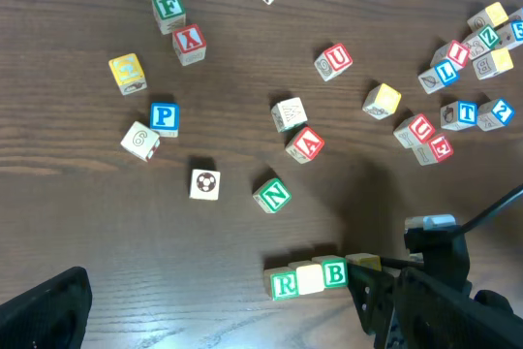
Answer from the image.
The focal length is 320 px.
<question>to point at the block at (126, 69) how must the gripper move in left right and up down</question>
<answer>left by 12.2 cm; up by 2.5 cm</answer>
<question>How far is the red-lettered cube at (307, 143) from where the fingertips are?</question>
<answer>about 29.2 cm</answer>
<question>Determine the axial distance between the fingertips and the block at (126, 69).</question>
<answer>about 28.3 cm</answer>
